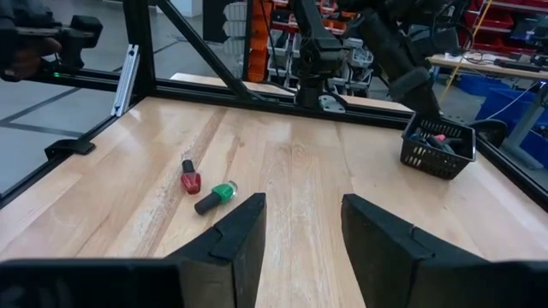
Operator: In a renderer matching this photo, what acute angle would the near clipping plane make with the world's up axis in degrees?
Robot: Around 32 deg.
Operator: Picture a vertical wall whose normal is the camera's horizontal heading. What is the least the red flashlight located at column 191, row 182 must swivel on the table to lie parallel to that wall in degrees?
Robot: Around 60 deg.
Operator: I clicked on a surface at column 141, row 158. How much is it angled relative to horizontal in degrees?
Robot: Around 0 deg.
